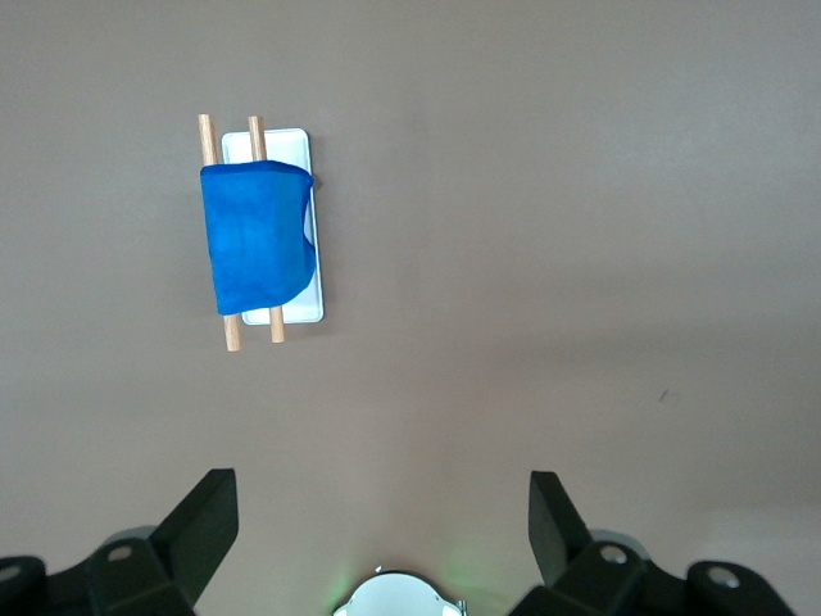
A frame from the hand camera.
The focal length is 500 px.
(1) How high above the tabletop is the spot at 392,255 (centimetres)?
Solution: 0.0 cm
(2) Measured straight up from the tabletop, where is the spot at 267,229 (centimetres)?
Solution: 11.5 cm
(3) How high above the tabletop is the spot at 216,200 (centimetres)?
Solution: 13.7 cm
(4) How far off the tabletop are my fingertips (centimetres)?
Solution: 49.3 cm
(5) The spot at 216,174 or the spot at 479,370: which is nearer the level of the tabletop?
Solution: The spot at 479,370
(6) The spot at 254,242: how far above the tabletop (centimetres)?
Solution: 12.4 cm
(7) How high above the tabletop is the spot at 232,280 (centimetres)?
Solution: 13.3 cm
